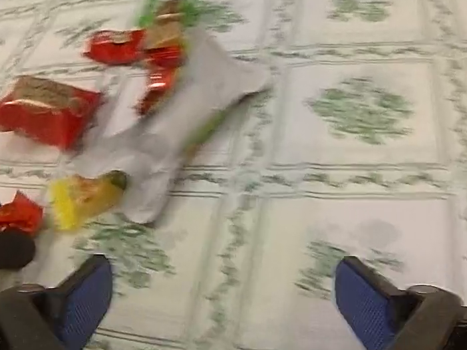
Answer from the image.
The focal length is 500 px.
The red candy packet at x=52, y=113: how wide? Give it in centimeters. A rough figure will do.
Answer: 3cm
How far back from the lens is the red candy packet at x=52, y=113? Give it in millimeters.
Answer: 254mm
